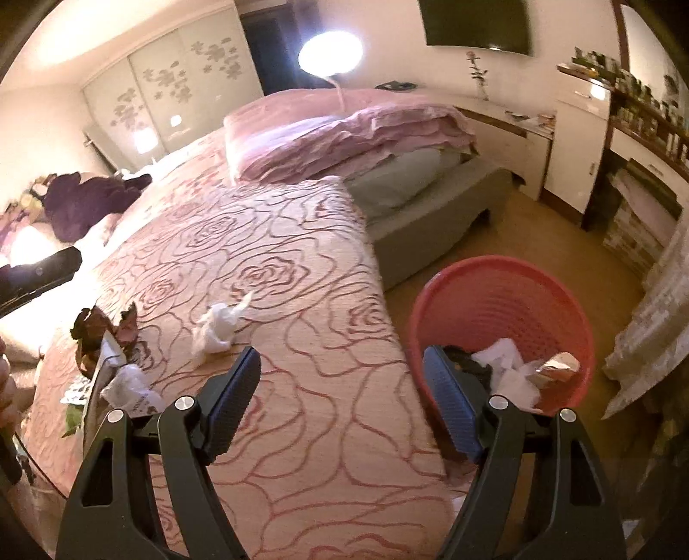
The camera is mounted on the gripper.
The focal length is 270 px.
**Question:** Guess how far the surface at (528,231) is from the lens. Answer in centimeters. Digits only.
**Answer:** 101.0

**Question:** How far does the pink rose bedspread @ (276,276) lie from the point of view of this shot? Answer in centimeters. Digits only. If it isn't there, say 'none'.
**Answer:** 25.4

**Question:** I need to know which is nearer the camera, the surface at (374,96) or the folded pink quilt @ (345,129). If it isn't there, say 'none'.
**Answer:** folded pink quilt @ (345,129)

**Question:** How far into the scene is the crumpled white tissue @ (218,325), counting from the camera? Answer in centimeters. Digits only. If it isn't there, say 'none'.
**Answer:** 19.7

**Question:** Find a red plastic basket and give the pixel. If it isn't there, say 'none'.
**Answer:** (500,302)

